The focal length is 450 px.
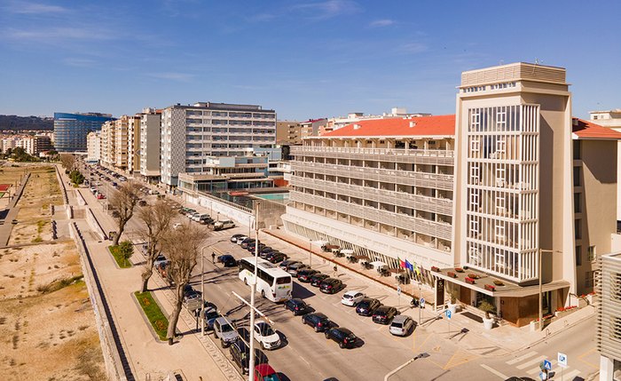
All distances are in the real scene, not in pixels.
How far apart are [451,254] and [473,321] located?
7490mm

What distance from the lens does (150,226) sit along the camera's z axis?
5750 cm

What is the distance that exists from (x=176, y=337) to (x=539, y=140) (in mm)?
37197

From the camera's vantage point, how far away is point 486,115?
43.2 m

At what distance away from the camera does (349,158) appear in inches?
2562

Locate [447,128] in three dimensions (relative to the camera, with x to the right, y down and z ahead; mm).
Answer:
(16311, -7390, 53219)

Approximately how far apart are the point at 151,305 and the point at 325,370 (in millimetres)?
21573

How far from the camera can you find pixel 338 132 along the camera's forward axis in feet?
242

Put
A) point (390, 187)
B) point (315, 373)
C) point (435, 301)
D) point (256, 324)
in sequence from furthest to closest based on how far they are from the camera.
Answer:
point (390, 187) > point (435, 301) > point (256, 324) > point (315, 373)

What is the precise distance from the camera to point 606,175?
47.5 metres

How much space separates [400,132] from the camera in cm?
5856

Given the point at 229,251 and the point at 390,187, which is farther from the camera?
the point at 229,251

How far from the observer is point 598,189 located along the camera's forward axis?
46844mm

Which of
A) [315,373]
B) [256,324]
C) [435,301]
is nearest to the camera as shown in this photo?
[315,373]

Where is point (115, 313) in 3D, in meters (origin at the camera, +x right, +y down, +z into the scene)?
(-19.12, 12.02, 43.91)

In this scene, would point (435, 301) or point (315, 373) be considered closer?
point (315, 373)

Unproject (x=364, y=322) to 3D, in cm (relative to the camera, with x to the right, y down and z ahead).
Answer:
(506, 1245, 4212)

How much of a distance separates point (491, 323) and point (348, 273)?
20639mm

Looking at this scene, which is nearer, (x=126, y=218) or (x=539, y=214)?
(x=539, y=214)

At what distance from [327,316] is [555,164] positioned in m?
26.5

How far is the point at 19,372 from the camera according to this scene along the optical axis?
36.3 m

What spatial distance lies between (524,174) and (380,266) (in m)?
21.6

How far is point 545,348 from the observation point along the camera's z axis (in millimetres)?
36844
